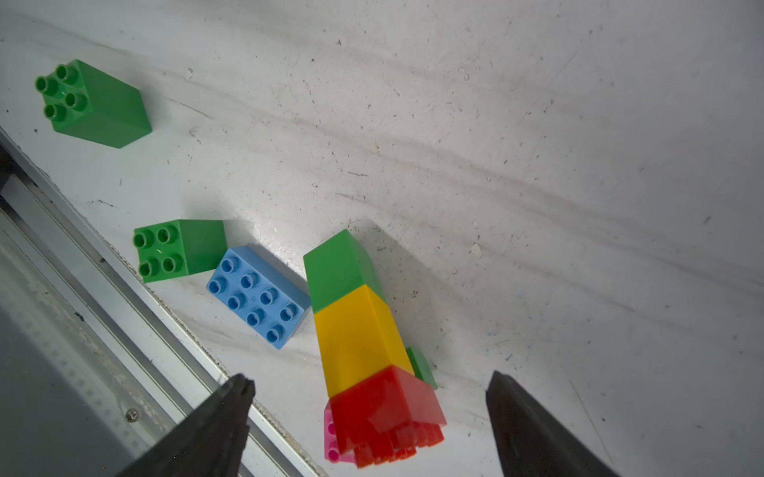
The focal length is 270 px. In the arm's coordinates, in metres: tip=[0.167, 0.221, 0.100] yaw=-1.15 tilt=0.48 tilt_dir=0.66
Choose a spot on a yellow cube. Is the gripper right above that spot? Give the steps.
Yellow cube: at (359, 336)
Going straight down, the gripper lands at: (377, 372)
Offset right in the image ≈ -0.010 m
Offset up in the image ≈ 0.010 m
Image right, in the arm's axes = (cos(yaw), sin(yaw)) = (cos(-1.15), sin(-1.15)) = (0.408, -0.913)
Image up, in the arm's axes = (-sin(yaw), cos(yaw)) = (0.913, 0.408)
Move = offset right × image right + offset up × image up = -0.010 × (0.408, -0.913) + 0.010 × (0.913, 0.408) = (0.005, 0.013) m
Goal = tip + move = (0.167, 0.221) + (0.005, 0.013) = (0.172, 0.234) m
Length of the move = √(0.005² + 0.013²) = 0.014 m
Lined up (within 0.02 m)? 0.014 < 0.02, so yes
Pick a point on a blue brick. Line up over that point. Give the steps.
Blue brick: at (256, 292)
Going straight down, the gripper lands at: (377, 372)
Offset right in the image ≈ -0.085 m
Offset up in the image ≈ 0.018 m
Image right, in the arm's axes = (cos(yaw), sin(yaw)) = (cos(-1.15), sin(-1.15)) = (0.408, -0.913)
Image up, in the arm's axes = (-sin(yaw), cos(yaw)) = (0.913, 0.408)
Move = offset right × image right + offset up × image up = -0.085 × (0.408, -0.913) + 0.018 × (0.913, 0.408) = (-0.018, 0.085) m
Goal = tip + move = (0.167, 0.221) + (-0.018, 0.085) = (0.149, 0.306) m
Length of the move = √((-0.018)² + 0.085²) = 0.087 m
Lined up before moving (within 0.02 m)? 0.087 ≥ 0.02, so no
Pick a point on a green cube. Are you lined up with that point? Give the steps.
Green cube: at (94, 110)
Going straight down, the gripper lands at: (377, 372)
Offset right in the image ≈ -0.179 m
Offset up in the image ≈ 0.123 m
Image right, in the arm's axes = (cos(yaw), sin(yaw)) = (cos(-1.15), sin(-1.15)) = (0.408, -0.913)
Image up, in the arm's axes = (-sin(yaw), cos(yaw)) = (0.913, 0.408)
Move = offset right × image right + offset up × image up = -0.179 × (0.408, -0.913) + 0.123 × (0.913, 0.408) = (0.039, 0.214) m
Goal = tip + move = (0.167, 0.221) + (0.039, 0.214) = (0.206, 0.435) m
Length of the move = √(0.039² + 0.214²) = 0.218 m
Lined up (within 0.02 m)? 0.218 ≥ 0.02, so no
